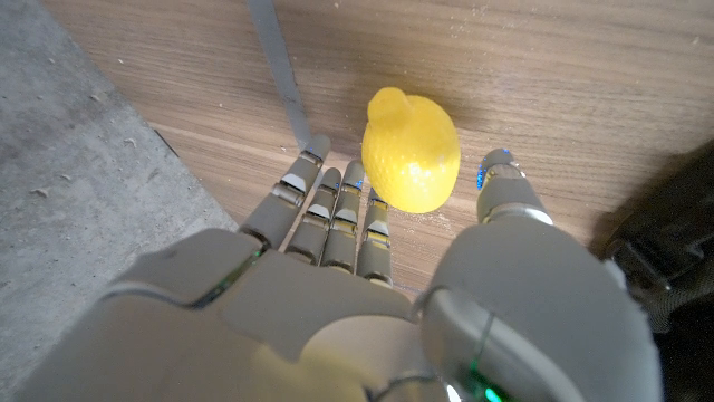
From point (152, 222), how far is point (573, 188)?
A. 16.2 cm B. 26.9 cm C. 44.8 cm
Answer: C
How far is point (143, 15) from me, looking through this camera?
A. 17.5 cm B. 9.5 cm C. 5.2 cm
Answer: A
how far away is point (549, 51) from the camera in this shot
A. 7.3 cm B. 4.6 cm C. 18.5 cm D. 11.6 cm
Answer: D
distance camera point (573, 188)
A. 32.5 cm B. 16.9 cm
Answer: B
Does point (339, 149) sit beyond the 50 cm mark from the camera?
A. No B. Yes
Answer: A
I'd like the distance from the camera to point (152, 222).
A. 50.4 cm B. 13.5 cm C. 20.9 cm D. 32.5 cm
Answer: D
